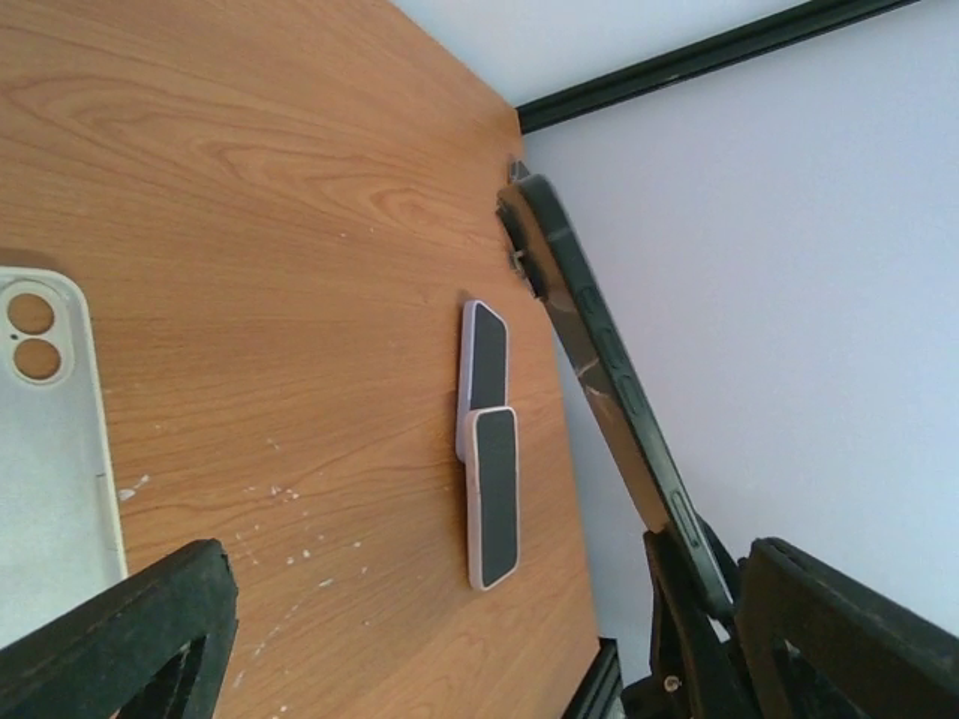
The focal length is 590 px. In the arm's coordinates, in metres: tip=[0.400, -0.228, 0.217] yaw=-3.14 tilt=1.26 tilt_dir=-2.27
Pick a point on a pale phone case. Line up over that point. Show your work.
Pale phone case: pixel (62, 539)
Where the gripper would land: left of the picture
Error right in the picture ≈ 0.041 m
Error up in the picture ≈ 0.016 m
Picture right, in the arm's axes = (cos(yaw), sin(yaw)) = (cos(-3.14), sin(-3.14)) = (-1.000, -0.002)
Picture up, in the arm's axes = (-sin(yaw), cos(yaw)) = (0.002, -1.000)
Move = error right × picture right + error up × picture up = 0.041 × (-1.000, -0.002) + 0.016 × (0.002, -1.000) = (-0.041, -0.016) m
New position = tip + move = (0.400, -0.228) + (-0.041, -0.016) = (0.359, -0.244) m
Length of the move = √((-0.041)² + (-0.016)²) = 0.044 m
Lined up to begin with (within 0.02 m)? 0.044 ≥ 0.02, so no
